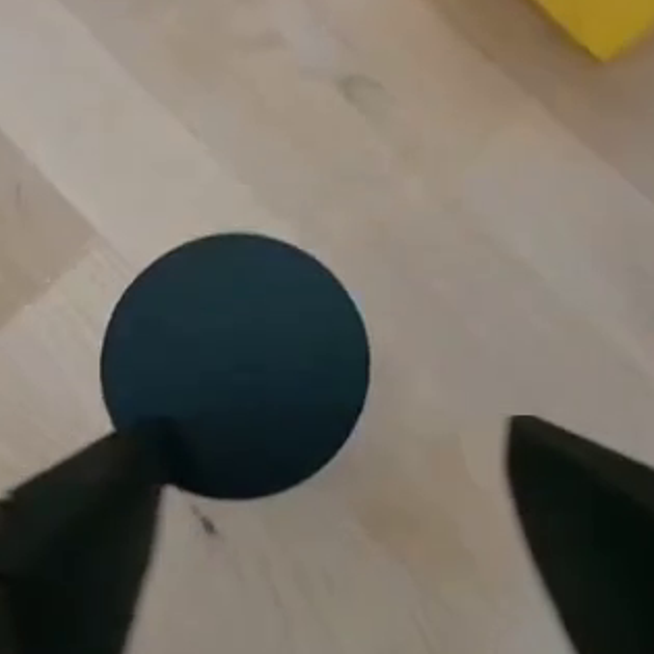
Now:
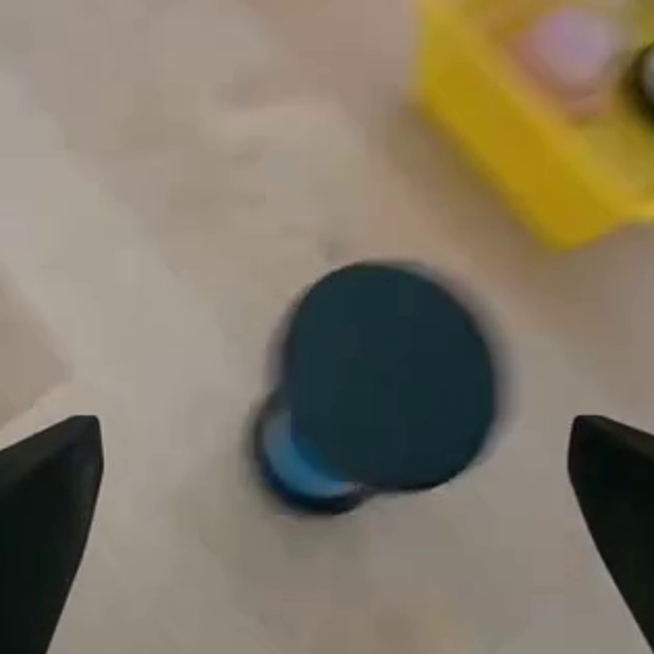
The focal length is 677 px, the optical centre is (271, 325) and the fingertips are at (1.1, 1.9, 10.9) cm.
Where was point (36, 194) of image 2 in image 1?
[37, 61]
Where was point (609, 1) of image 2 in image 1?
out of view
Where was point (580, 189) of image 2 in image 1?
out of view
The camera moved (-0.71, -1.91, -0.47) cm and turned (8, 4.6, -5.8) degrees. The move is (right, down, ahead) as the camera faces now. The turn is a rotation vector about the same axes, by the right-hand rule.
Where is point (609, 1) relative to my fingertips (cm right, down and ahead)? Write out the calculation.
Same point in image 1: out of view, so can't triangulate
Estimated depth ≈ 28.2 cm
Right of the camera ≈ 14.2 cm
Down from the camera ≈ -13.7 cm
Offset = (right, down, depth) - fingertips = (14.2, -13.7, 28.2) - (1.1, 1.9, 10.9) = (13.1, -15.6, 17.3) cm
Would the fingertips close on that exact spot? no
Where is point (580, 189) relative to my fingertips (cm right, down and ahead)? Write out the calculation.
Same point in image 1: out of view, so can't triangulate
Estimated depth ≈ 21.6 cm
Right of the camera = (x - centre x) · depth / focal length = (580 - 271) · 21.6 / 677 = 9.9 cm
Down from the camera = (y - centre y) · depth / focal length = (189 - 325) · 21.6 / 677 = -4.3 cm
Offset = (right, down, depth) - fingertips = (9.9, -4.3, 21.6) - (1.1, 1.9, 10.9) = (8.8, -6.2, 10.7) cm
Would the fingertips close on that exact spot? no
